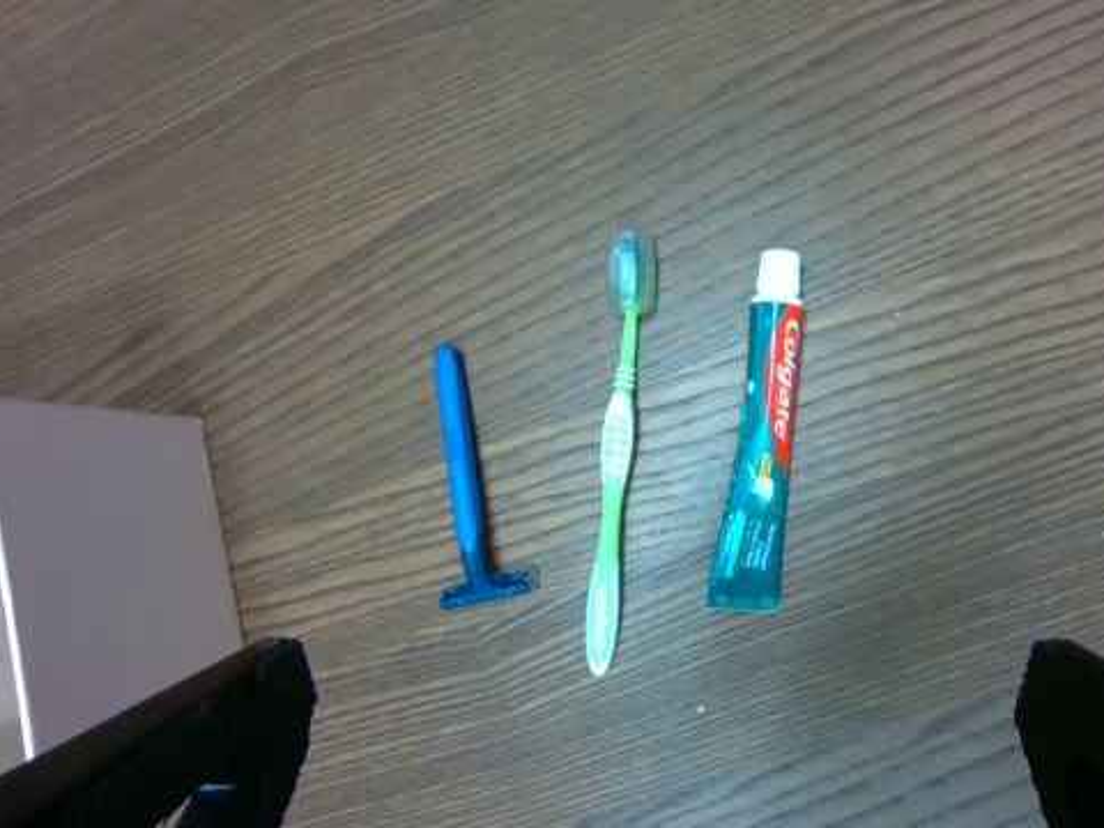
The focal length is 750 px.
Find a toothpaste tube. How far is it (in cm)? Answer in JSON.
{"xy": [744, 589], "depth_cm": 29.8}
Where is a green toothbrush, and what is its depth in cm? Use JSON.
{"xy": [631, 261], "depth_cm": 31.5}
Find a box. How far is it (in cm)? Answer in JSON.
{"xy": [79, 596], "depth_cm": 28.8}
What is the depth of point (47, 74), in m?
0.401
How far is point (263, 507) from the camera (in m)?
0.353
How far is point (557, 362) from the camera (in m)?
0.334
